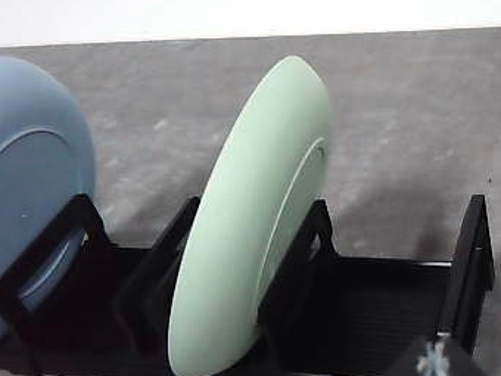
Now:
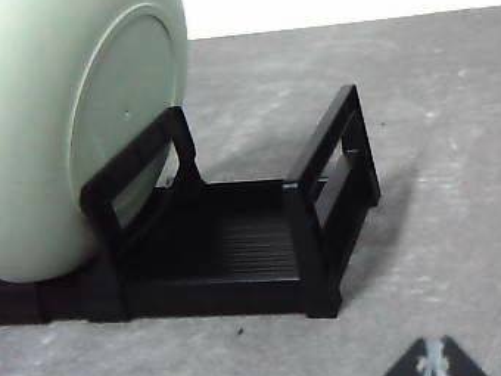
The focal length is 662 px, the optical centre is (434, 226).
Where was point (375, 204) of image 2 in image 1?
[490, 289]
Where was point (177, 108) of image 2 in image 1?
[321, 201]
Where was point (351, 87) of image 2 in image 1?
[481, 198]
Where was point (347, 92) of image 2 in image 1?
[478, 207]
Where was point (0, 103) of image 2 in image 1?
[217, 283]
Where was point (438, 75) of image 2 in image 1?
out of view
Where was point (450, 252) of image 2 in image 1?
out of view
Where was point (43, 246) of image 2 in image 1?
[230, 360]
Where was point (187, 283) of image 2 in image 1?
out of view
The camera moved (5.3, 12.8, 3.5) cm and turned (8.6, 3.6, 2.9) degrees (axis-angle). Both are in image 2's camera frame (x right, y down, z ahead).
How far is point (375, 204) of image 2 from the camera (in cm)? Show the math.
Match in image 1: (490, 289)
Lens distortion: small
With the camera's turn undone = (490, 289) rotated by (-8.6, -3.6, -2.9) degrees = (455, 389)
Parallax in y = 389 - 204 = 185 px
Pixels from centre = 389 - 226 = 163 px
Depth = (focal length * move down - pixels from centre * move ahead) / parallax = (662 * 12.8 - 163 * 3.5) / 185 = (8473.6 - 570.5) / 185 = 7903.1 / 185 = 42.7 cm
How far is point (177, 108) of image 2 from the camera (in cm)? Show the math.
Match in image 1: (321, 201)
Lens distortion: small
With the camera's turn undone = (321, 201) rotated by (-8.6, -3.6, -2.9) degrees = (278, 308)
Parallax in y = 308 - 108 = 200 px
Pixels from centre = 308 - 226 = 82 px
Depth = (focal length * move down - pixels from centre * move ahead) / parallax = (662 * 12.8 - 82 * 3.5) / 200 = (8473.6 - 287) / 200 = 8186.6 / 200 = 40.9 cm
